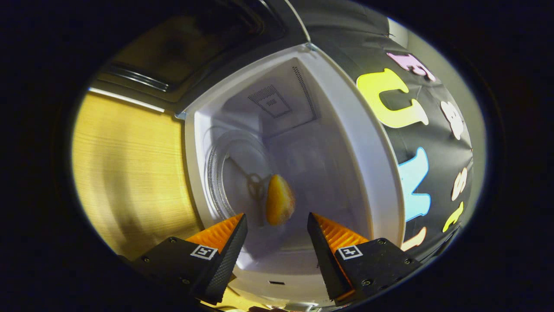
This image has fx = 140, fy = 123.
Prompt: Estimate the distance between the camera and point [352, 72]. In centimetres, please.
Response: 50.0 centimeters.

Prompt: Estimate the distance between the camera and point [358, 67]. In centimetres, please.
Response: 48.3 centimeters.

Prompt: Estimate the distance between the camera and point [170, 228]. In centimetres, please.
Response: 12.9 centimeters.

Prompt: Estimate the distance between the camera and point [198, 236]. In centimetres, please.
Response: 8.0 centimeters.

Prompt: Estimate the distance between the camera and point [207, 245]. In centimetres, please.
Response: 7.1 centimeters.

